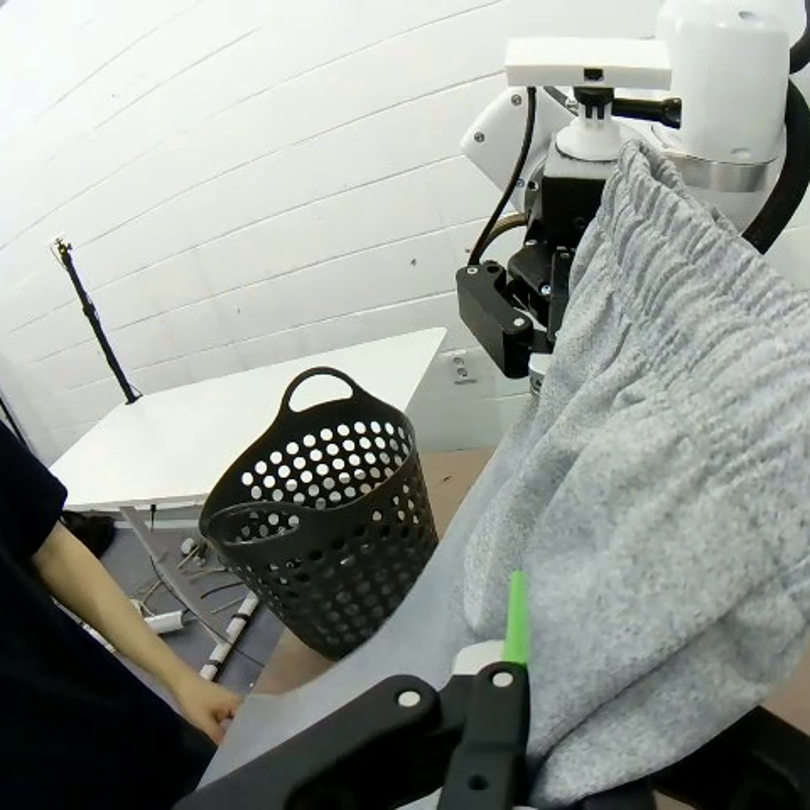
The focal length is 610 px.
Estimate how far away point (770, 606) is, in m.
0.069
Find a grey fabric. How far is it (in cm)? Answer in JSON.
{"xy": [731, 464], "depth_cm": 8.0}
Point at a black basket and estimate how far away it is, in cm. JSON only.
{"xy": [318, 515], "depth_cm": 49.8}
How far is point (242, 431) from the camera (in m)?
1.288
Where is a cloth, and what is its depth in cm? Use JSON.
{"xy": [26, 716], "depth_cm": 41.5}
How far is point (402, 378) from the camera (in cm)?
126.9
